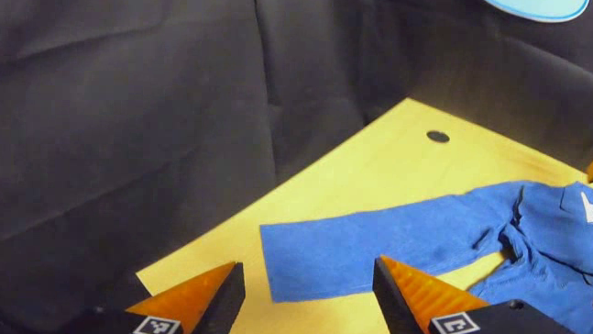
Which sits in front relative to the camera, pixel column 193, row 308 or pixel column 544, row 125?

pixel column 193, row 308

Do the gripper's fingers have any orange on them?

Yes, both fingers have orange parts.

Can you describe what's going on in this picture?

A blue piece of clothing lies on a pale yellow tabletop, with one part stretched out flat and the rest bunched up at the right. Two black and orange gripper fingers with printed square markers reach in from the bottom. Dark fabric fills the background, and part of a light blue object shows at the top right.

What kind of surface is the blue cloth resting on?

It is resting on a pale yellow tabletop that looks like wood.

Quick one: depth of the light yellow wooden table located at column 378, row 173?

494 mm

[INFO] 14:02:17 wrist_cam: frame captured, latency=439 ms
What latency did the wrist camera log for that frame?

The logged latency was 439 ms.

